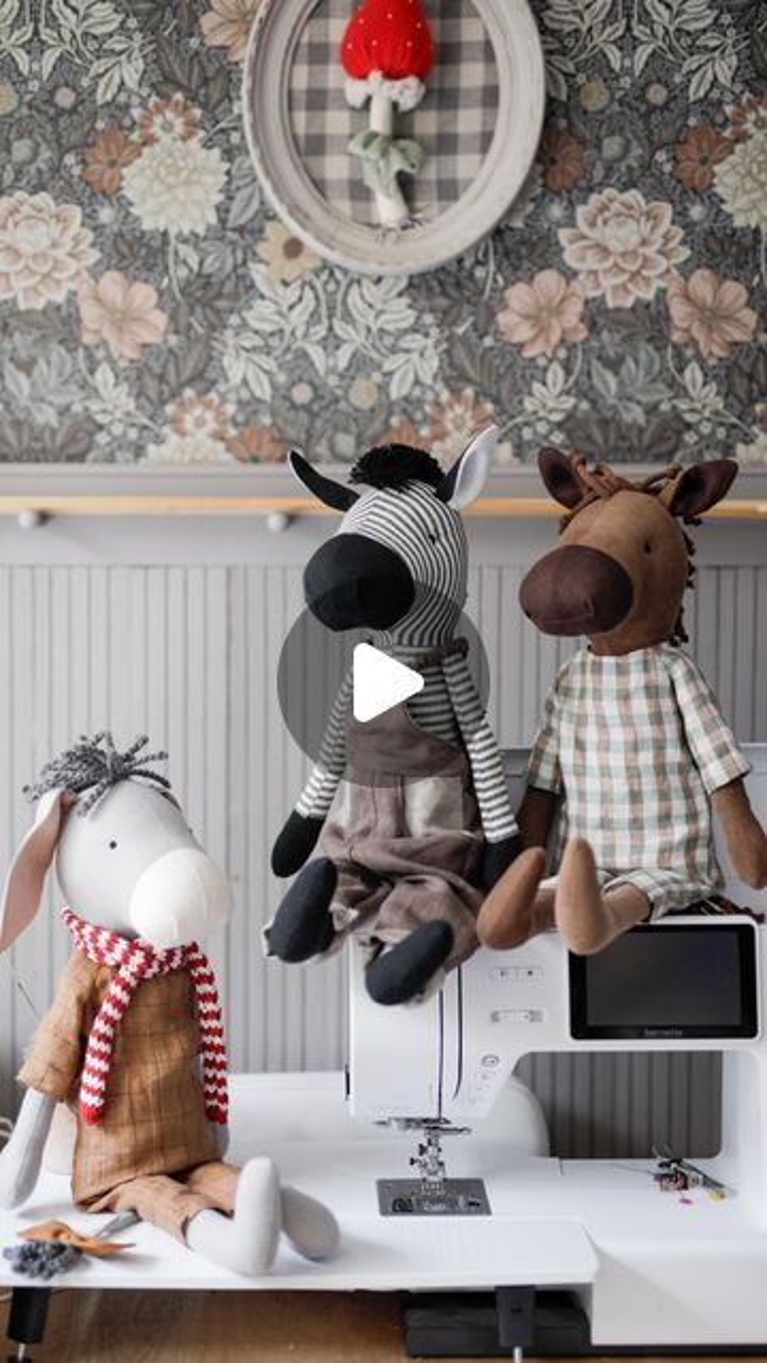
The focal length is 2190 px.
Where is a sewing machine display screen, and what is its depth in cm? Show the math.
Location: (667, 984)
Edge pixels: (572, 997), (755, 974)
Size in the image = sqrt((755 - 572)^2 + (997 - 974)^2) = 184 px
Physical size ≈ 14.9 cm
Depth = focal length * physical size / size in the image = 2190 * 14.9 / 184 = 177.3 cm
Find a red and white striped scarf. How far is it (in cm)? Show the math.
Location: (118, 999)
Edge pixels: (71, 910), (209, 1121)
Size in the image = sqrt((209 - 71)^2 + (1121 - 910)^2) = 252 px
Physical size ≈ 20.6 cm
Depth = focal length * physical size / size in the image = 2190 * 20.6 / 252 = 179.0 cm
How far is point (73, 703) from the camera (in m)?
2.10
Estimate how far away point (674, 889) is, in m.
1.75
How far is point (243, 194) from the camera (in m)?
2.10
